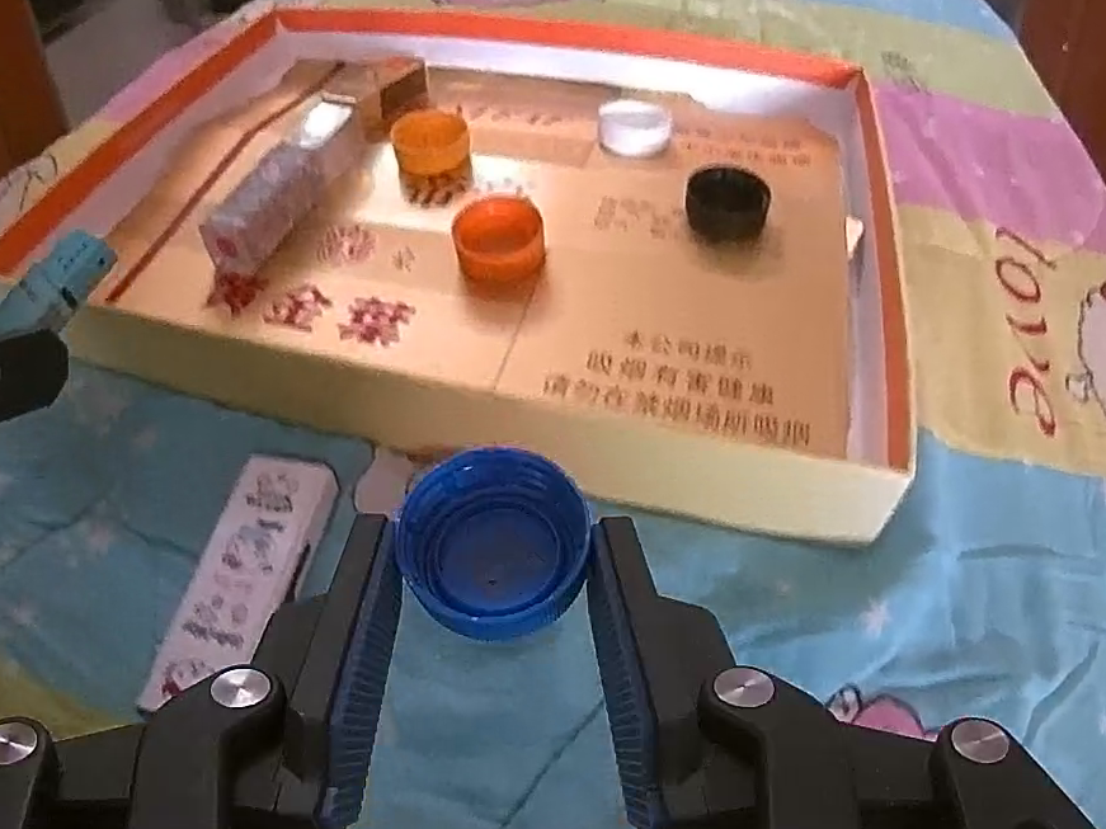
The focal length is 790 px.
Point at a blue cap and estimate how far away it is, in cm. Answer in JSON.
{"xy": [497, 528], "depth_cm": 12.6}
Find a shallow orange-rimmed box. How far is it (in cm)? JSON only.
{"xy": [497, 362], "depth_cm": 23.4}
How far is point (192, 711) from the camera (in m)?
0.07
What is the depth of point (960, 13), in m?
0.48
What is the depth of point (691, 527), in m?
0.19
